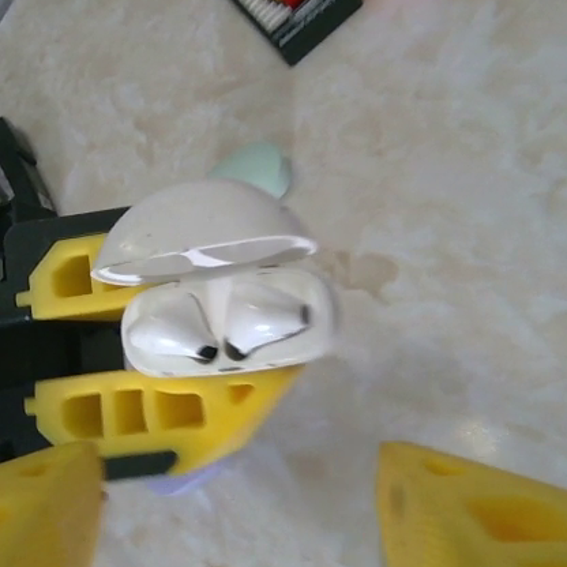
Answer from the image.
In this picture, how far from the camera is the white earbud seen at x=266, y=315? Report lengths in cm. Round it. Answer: 11 centimetres
